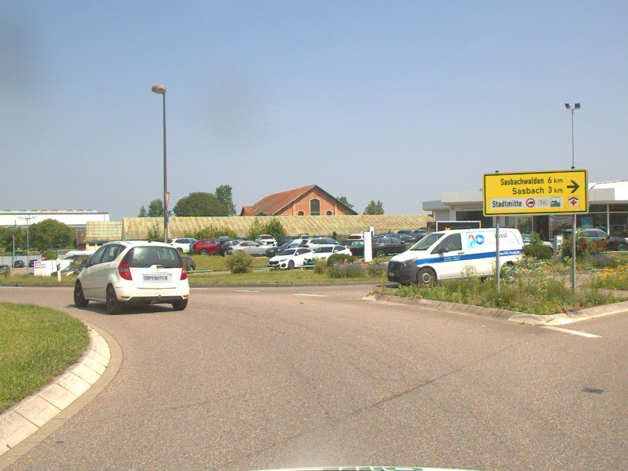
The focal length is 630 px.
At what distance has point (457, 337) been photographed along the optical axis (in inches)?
397

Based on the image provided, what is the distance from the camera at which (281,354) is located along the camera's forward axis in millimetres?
8618

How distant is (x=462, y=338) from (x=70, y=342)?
575 cm

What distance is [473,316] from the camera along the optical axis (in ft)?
42.4

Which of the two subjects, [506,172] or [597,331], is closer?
[597,331]

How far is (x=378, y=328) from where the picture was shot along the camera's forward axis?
36.7 ft

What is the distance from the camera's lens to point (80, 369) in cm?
690

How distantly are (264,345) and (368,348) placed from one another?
1523mm

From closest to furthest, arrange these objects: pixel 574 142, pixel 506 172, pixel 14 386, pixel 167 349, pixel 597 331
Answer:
pixel 14 386
pixel 167 349
pixel 597 331
pixel 506 172
pixel 574 142

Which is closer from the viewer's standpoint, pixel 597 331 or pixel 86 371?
pixel 86 371

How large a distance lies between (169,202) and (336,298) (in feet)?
36.9

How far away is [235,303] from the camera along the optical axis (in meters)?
16.1

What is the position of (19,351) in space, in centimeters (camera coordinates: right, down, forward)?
(-362, 136, 797)

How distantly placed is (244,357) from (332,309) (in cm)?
644

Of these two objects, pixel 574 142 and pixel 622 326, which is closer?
pixel 622 326

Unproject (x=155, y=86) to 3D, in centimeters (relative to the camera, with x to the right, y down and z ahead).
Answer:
(-680, -609, 2755)

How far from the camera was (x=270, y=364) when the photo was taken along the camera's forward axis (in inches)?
310

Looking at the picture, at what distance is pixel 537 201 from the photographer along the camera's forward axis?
49.0ft

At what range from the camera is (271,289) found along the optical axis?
21641 mm

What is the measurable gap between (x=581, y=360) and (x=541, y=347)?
106cm

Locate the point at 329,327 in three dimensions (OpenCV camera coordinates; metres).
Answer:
(0.28, 1.56, 11.32)

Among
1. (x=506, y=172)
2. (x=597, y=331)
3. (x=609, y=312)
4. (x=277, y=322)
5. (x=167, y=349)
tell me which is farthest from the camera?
(x=506, y=172)

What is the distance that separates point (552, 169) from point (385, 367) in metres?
9.17
